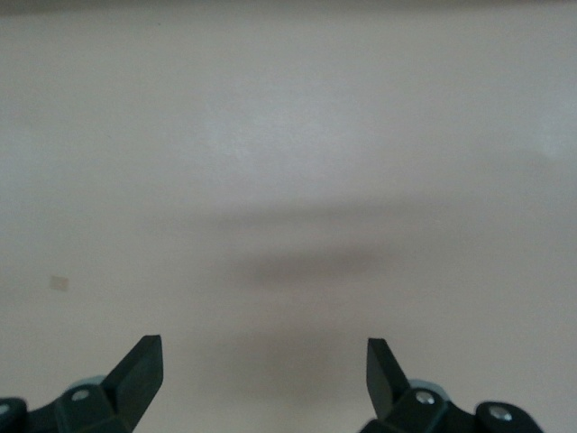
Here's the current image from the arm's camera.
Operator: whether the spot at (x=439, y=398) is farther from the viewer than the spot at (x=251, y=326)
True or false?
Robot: false
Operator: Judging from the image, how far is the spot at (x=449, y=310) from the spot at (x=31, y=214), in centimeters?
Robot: ~71.9 cm
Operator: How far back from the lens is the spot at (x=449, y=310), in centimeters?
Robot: ~59.8 cm
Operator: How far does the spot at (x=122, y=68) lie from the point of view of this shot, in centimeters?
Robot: ~53.6 cm
